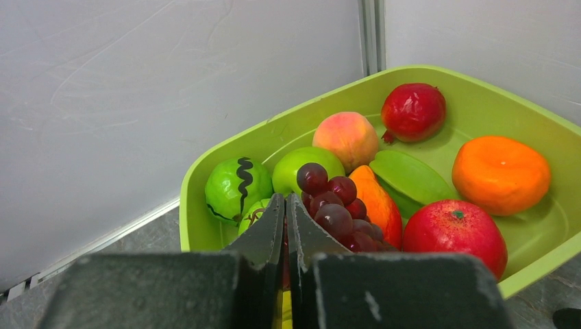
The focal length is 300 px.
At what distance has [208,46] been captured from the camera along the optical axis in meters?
0.401

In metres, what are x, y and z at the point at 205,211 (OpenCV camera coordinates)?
(-0.094, 0.051, 0.331)

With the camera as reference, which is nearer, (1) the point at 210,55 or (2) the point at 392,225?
(2) the point at 392,225

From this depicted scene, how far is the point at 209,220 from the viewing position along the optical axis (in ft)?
1.085

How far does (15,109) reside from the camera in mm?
341

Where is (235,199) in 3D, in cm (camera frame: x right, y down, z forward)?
(-5.7, 3.5, 31.2)

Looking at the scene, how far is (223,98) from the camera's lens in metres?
0.450

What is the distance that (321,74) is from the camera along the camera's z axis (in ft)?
1.670

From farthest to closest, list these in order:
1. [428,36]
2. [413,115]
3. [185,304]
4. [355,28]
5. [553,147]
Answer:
1. [355,28]
2. [428,36]
3. [413,115]
4. [553,147]
5. [185,304]

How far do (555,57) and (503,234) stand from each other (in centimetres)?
19.4

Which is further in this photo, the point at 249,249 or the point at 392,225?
the point at 392,225

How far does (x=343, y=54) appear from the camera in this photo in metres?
0.508

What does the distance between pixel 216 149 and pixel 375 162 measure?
0.610ft

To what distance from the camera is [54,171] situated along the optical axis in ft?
1.298

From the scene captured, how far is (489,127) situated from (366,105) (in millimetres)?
144

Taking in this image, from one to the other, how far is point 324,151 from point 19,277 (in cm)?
47.9

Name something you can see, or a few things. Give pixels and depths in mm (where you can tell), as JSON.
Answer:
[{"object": "green tub", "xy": [205, 171], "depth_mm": 350}, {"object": "orange", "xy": [500, 175], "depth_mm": 265}, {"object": "grapes", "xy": [336, 215]}]

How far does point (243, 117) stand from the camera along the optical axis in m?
0.485
